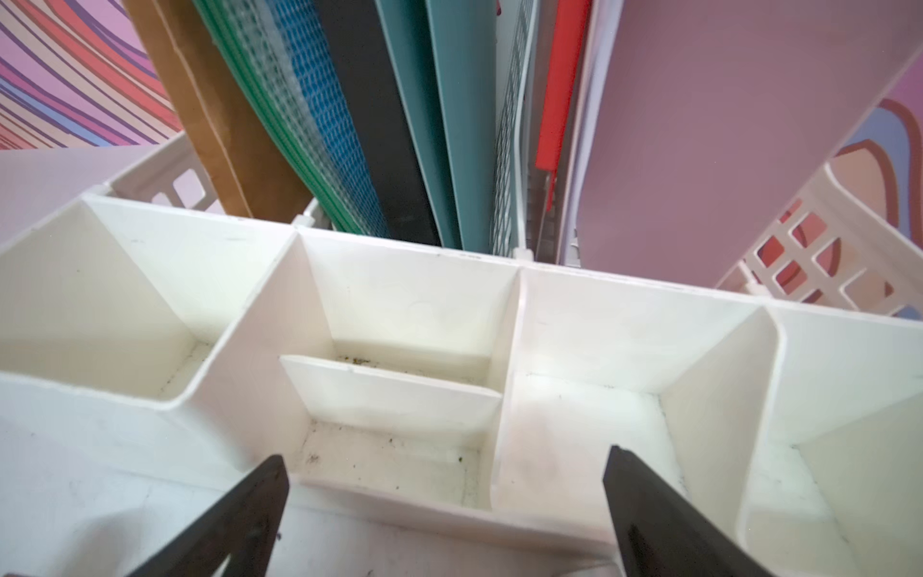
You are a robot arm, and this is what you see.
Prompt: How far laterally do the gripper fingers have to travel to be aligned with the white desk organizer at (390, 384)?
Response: Maybe 2.2 centimetres left.

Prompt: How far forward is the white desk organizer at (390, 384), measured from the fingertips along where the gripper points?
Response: About 2.9 centimetres.

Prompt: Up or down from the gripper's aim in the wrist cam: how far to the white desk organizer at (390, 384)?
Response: Moving 0.5 centimetres up aligns it.

